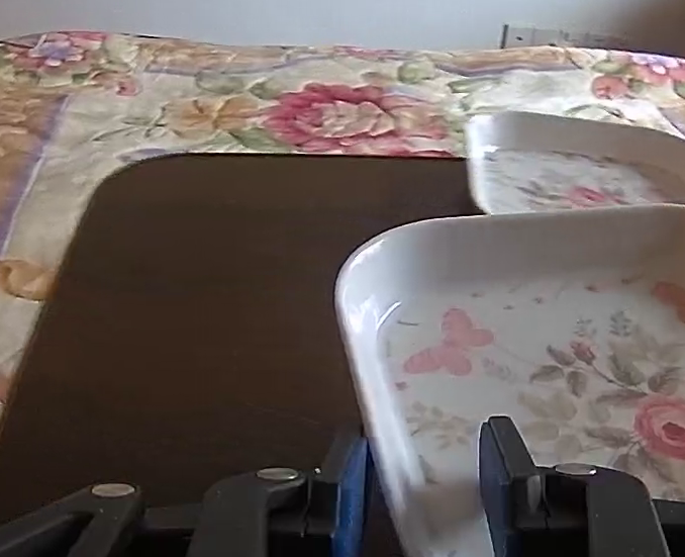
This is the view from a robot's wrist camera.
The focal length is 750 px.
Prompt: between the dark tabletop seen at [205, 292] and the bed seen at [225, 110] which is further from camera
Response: The bed.

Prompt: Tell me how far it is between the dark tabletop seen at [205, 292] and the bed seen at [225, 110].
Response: About 847 millimetres.

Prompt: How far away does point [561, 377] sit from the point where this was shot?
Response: About 197 millimetres.

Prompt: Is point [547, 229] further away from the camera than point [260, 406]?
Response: No.

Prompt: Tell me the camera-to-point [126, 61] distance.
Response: About 1233 millimetres.

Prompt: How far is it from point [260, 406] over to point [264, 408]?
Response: About 2 millimetres.

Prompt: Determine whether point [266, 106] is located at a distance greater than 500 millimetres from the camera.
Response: Yes.

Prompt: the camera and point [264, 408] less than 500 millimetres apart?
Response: Yes.

